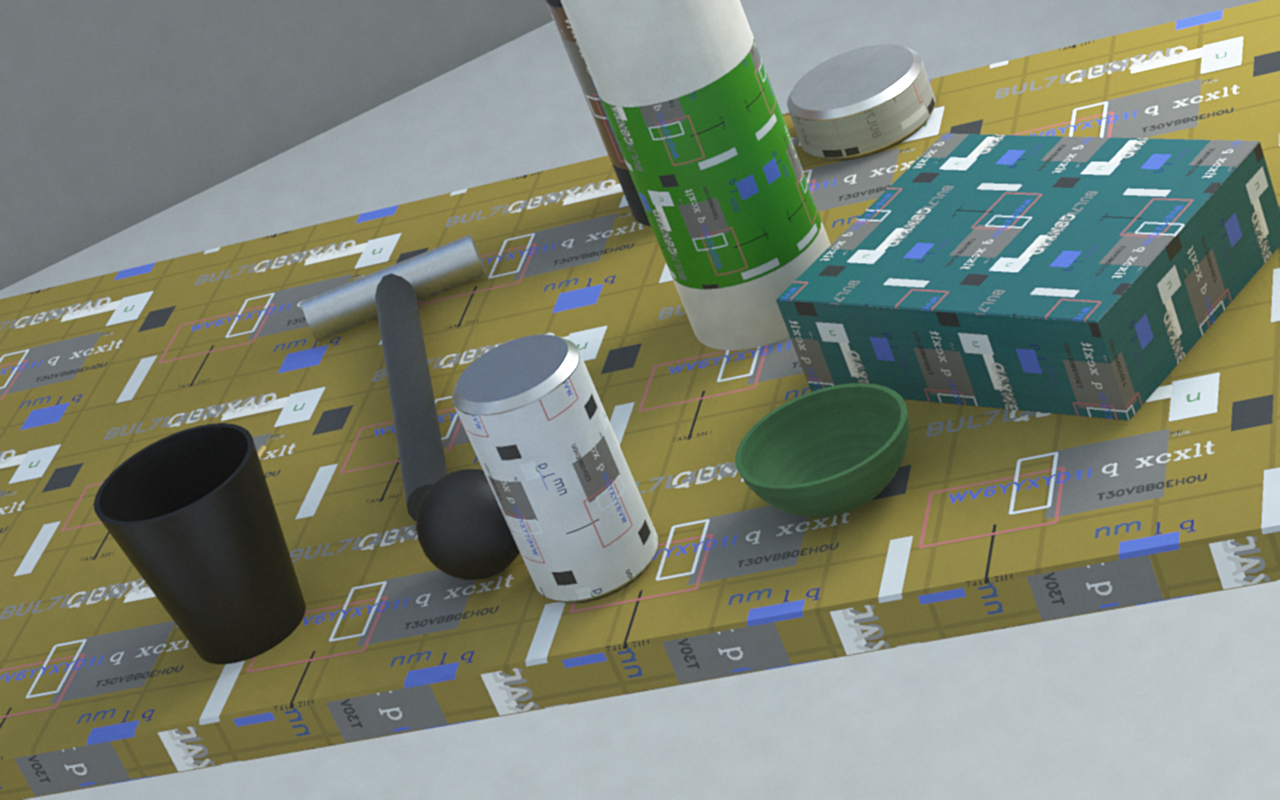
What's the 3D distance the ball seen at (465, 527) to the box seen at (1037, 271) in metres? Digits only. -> 0.31
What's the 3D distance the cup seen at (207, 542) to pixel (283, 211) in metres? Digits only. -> 2.46
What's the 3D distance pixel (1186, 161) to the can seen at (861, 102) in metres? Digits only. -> 0.30
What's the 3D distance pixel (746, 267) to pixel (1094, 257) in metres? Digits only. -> 0.22
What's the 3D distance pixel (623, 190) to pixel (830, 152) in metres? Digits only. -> 0.13
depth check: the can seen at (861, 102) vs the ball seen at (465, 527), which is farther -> can
